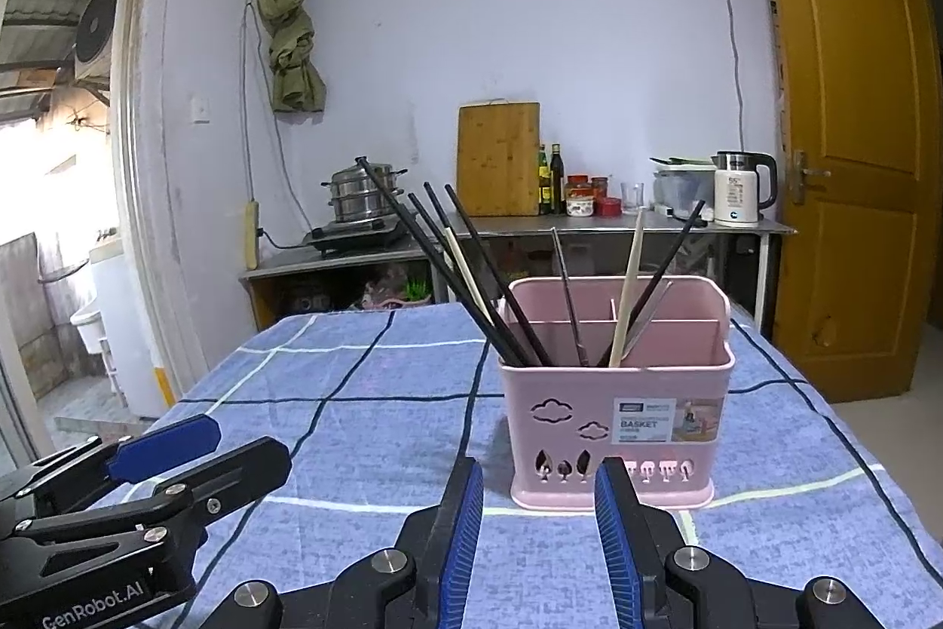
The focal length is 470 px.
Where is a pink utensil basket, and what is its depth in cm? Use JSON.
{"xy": [653, 409], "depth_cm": 27.7}
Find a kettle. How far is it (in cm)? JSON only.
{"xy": [736, 182], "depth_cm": 123.8}
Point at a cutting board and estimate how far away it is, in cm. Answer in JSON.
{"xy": [498, 137], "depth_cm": 158.7}
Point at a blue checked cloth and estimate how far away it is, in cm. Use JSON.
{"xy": [372, 399], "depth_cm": 46.3}
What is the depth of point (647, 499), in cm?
30.4
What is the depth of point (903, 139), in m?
1.185
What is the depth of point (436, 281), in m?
1.388
